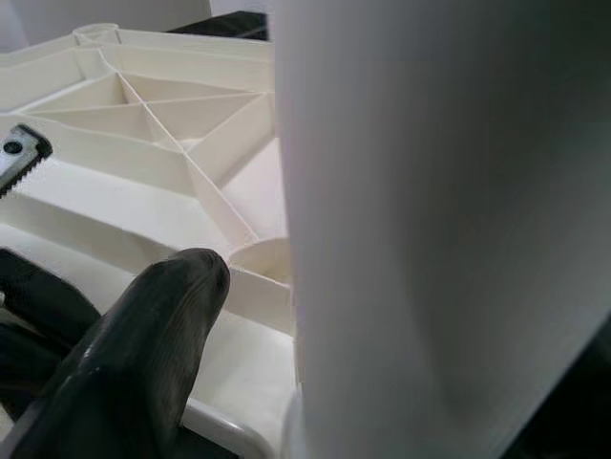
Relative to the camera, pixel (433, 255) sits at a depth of 5.3 centimetres.
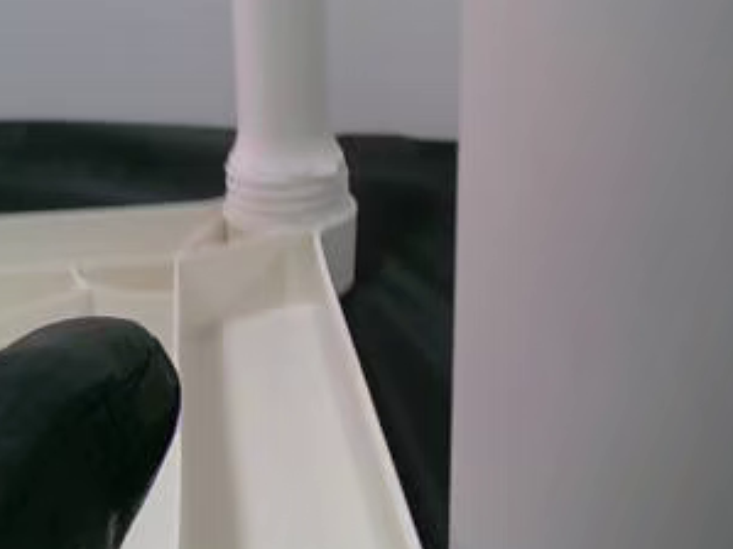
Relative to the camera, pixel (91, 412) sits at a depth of 7.9 centimetres.
